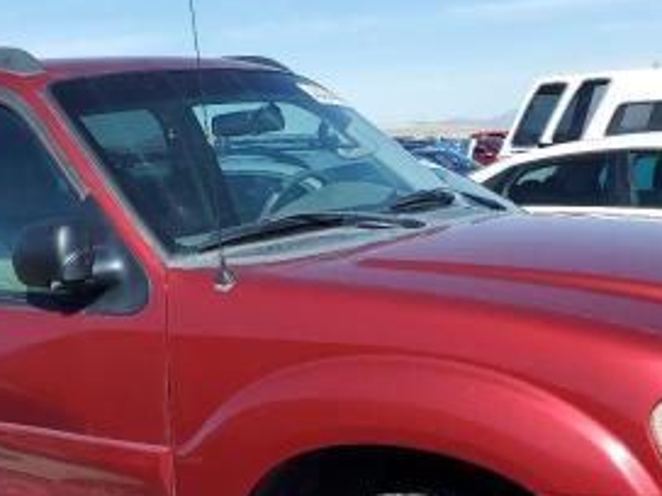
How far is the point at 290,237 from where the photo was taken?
3.51 meters

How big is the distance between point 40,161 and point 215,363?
892 millimetres

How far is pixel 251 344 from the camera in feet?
9.99

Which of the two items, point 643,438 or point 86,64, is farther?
point 86,64

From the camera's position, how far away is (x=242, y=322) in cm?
307

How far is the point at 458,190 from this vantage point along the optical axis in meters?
4.28

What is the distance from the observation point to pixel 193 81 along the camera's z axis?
4.02 m

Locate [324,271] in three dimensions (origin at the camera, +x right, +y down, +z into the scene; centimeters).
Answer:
(-2, 6, 313)

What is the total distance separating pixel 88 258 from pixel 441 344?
37.8 inches

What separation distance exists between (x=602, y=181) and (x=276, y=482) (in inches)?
238

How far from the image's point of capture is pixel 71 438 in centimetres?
337

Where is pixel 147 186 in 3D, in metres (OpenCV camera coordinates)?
(-0.49, -0.17, 3.50)

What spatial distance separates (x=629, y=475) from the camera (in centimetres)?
258

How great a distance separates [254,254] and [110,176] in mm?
448

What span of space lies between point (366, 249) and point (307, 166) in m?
0.65

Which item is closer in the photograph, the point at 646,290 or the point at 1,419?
the point at 646,290

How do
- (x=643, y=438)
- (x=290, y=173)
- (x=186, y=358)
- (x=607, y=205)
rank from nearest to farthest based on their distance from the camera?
(x=643, y=438), (x=186, y=358), (x=290, y=173), (x=607, y=205)

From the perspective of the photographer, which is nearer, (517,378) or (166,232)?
(517,378)

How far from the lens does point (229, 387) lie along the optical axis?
3.08 meters

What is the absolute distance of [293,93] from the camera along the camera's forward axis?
439 centimetres

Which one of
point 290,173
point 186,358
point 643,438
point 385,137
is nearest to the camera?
point 643,438

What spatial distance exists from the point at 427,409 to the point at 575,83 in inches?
399

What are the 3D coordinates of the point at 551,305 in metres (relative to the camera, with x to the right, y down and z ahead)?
(0.47, 0.12, 2.82)
